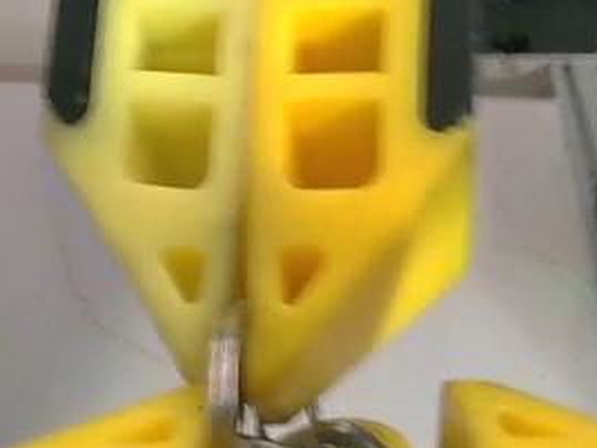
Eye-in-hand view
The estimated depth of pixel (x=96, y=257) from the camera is 527 mm.
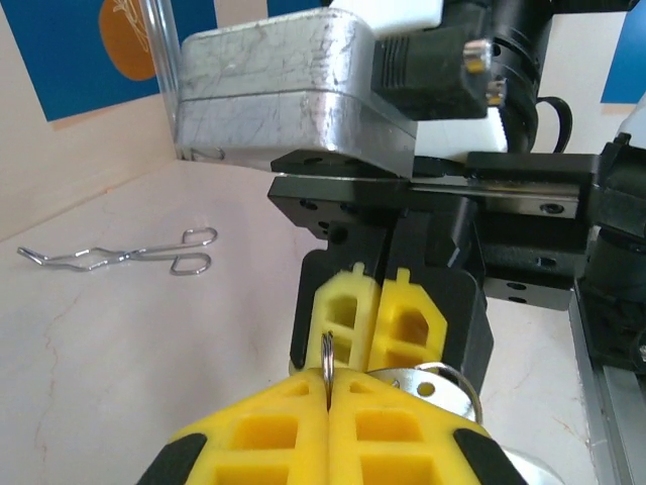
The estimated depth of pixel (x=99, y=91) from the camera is 695 mm.
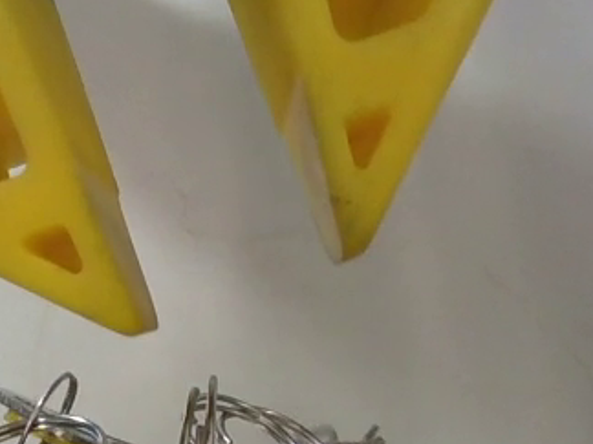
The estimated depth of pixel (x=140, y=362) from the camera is 246 mm.
